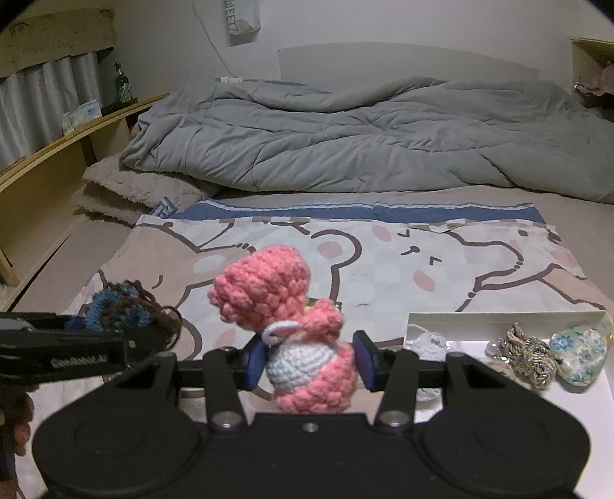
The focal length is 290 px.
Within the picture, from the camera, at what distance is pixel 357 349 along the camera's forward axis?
0.122 m

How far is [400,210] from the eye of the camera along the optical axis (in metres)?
0.586

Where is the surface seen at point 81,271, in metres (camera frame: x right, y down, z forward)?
(-0.583, 0.013, 0.543)

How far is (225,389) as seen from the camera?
0.068 meters

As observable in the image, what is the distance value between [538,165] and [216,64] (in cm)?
129.0

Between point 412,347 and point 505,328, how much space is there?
13.0 centimetres

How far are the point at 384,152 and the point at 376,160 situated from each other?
0.033 m

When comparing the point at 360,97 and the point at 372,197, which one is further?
the point at 360,97

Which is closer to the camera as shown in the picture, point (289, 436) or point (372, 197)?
point (289, 436)

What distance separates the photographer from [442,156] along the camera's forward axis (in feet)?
2.122

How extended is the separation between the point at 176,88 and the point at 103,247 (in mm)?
912

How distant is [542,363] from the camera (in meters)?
0.229

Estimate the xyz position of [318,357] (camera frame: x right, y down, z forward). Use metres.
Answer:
(0.002, 0.039, 0.119)

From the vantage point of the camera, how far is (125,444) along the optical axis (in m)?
0.039

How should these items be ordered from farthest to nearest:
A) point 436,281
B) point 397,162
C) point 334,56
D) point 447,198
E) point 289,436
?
point 334,56 > point 397,162 > point 447,198 > point 436,281 > point 289,436

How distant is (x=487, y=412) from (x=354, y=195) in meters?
0.661

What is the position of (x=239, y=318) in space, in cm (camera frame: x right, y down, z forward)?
(-3.3, 2.3, 12.5)

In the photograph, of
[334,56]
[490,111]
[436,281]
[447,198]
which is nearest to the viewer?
[436,281]

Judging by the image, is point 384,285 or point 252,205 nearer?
point 384,285

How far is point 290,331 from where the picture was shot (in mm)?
122

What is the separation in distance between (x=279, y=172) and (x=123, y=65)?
1.216m

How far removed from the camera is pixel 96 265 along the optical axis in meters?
0.563

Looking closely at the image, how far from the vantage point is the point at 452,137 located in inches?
25.24
